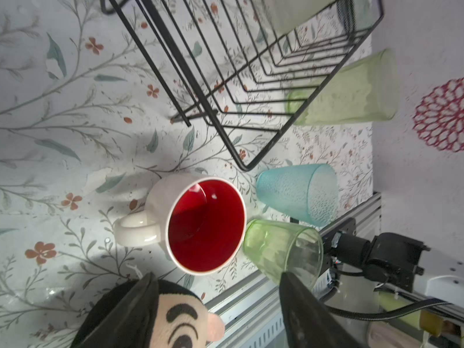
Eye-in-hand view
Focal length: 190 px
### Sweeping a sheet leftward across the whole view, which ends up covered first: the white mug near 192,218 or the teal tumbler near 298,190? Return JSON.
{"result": "the teal tumbler"}

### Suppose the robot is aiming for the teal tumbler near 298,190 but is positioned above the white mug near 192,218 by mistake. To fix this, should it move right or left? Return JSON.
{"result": "right"}

